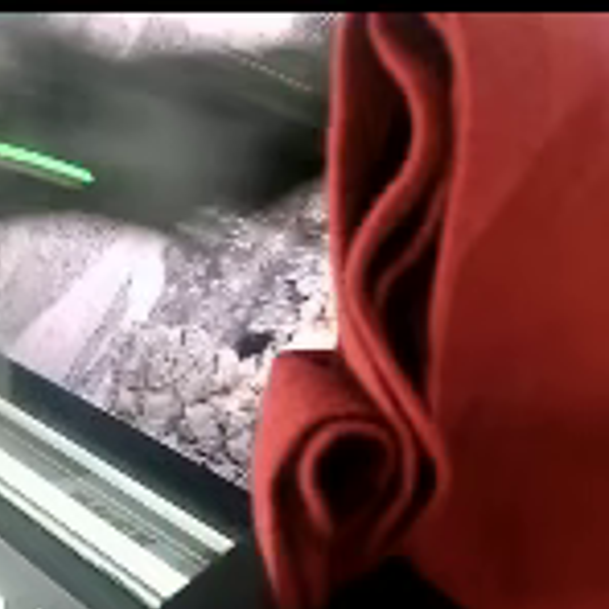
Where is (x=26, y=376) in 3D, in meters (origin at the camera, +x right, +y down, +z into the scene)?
(-0.215, 0.055, 0.727)

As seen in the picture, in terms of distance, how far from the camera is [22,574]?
730 mm

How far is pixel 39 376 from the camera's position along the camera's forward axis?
71.3cm

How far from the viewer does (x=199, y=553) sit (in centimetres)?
59.7

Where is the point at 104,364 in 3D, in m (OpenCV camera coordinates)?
(-0.137, 0.041, 0.646)

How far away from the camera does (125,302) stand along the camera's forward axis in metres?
0.619

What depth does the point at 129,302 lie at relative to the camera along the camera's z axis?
61.6cm

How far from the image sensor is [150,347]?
607 mm

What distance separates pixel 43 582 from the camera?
70.9cm

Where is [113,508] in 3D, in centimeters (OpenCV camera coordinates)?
(-13.7, 14.6, 66.5)

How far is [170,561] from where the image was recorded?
620 mm

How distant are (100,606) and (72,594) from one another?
30 millimetres

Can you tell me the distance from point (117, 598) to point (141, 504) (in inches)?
3.48

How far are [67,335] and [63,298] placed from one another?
0.027 m

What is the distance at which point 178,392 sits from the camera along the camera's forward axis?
0.591 meters

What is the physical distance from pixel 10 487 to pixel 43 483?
58 mm
